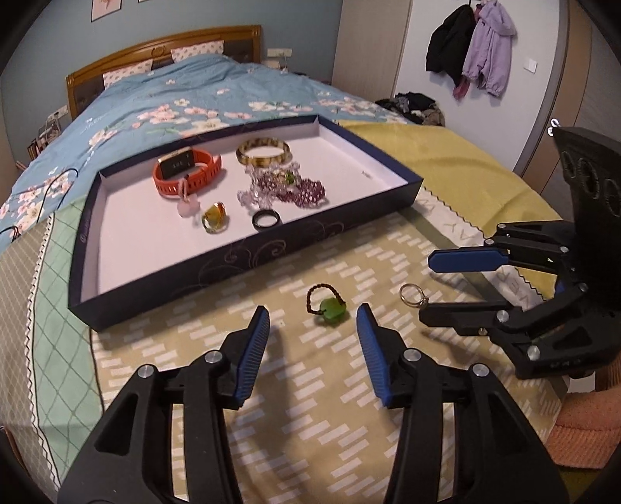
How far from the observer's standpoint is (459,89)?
1108 mm

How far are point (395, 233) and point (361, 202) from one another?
0.047 meters

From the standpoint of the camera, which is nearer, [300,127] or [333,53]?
[300,127]

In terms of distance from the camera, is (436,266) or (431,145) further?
(431,145)

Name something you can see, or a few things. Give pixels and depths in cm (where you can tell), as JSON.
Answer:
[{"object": "tray", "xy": [252, 257], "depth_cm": 14.8}, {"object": "green-stone ring", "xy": [327, 308]}, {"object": "bedspread", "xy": [310, 387], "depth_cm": 11.0}]

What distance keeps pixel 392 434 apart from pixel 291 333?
0.083 meters

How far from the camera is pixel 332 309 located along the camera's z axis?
135mm

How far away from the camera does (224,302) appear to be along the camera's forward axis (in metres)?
0.138

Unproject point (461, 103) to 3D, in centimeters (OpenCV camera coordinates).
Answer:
(103.6, -102.0, 119.1)

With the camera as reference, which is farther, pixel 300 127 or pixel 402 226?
pixel 300 127

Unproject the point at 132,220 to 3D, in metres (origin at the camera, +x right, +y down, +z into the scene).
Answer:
(-0.167, -0.027, 0.173)

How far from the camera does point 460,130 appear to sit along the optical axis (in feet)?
4.264

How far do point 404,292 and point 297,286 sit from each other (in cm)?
7.4

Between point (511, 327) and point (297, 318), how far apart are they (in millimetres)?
118

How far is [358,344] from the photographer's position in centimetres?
12.9

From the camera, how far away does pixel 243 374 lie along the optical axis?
0.240 feet

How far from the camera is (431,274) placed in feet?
0.557

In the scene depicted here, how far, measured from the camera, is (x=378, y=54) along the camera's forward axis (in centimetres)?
154.2
